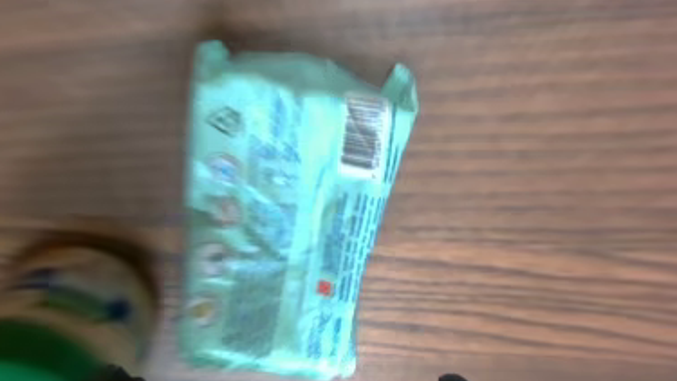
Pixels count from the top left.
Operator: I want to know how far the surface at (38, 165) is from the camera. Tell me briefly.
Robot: Close to 217 millimetres.
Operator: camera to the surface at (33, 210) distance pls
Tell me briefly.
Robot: Around 222 millimetres.
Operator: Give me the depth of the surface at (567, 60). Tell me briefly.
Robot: Somewhere near 224 millimetres.
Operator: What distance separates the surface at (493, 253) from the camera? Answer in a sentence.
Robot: It's roughly 247 millimetres from the lens.
